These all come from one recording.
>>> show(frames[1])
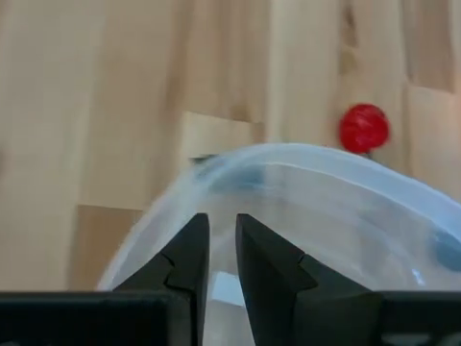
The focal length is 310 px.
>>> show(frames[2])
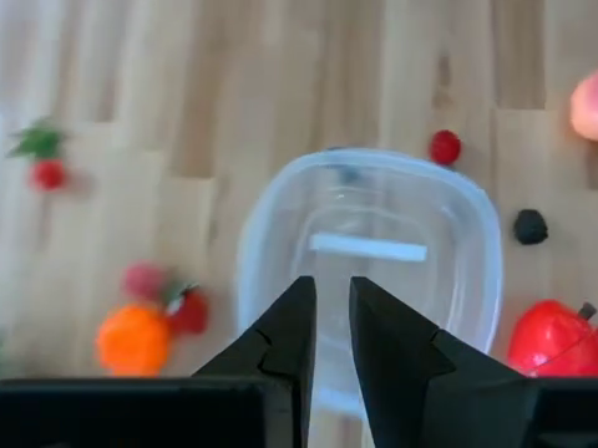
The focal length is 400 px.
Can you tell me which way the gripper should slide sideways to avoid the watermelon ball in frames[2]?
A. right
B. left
A.
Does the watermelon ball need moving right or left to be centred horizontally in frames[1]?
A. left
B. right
A.
